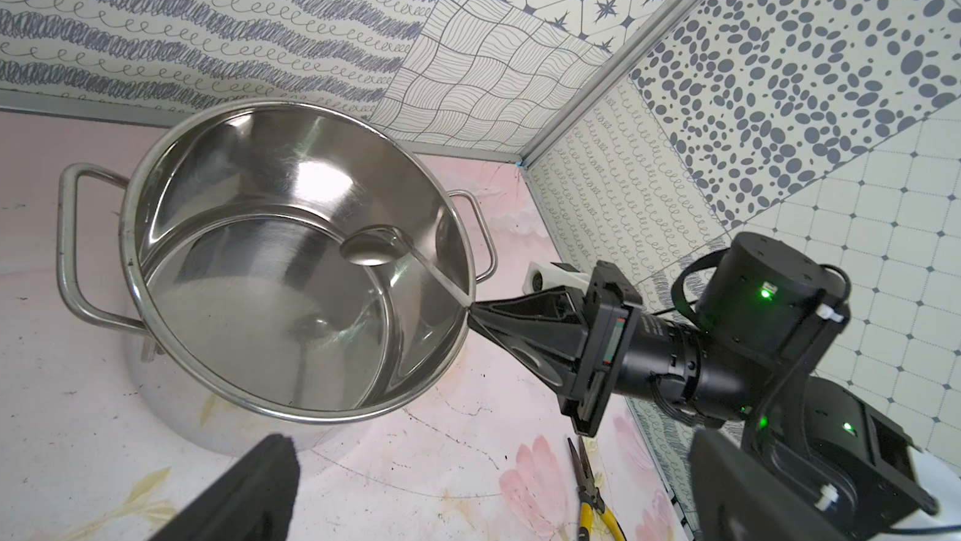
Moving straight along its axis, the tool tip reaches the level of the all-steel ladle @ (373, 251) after 30.2 centimetres.
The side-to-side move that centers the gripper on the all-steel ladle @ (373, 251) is 12.2 centimetres left.
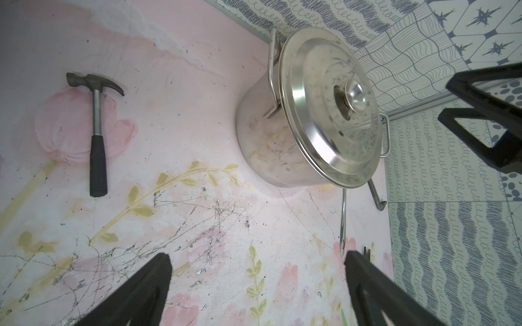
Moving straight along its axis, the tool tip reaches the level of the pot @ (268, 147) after 22.5 centimetres.
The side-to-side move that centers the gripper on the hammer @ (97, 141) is 22.8 centimetres left.
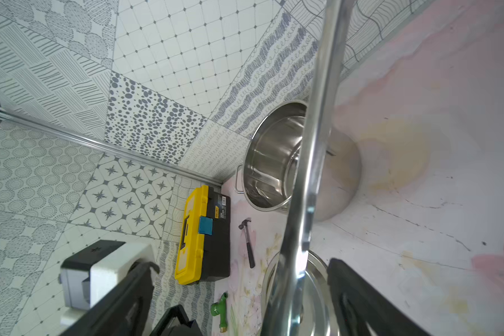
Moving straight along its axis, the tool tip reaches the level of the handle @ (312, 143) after 1.6 centimetres.
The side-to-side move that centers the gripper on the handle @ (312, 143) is 3.2 centimetres right.
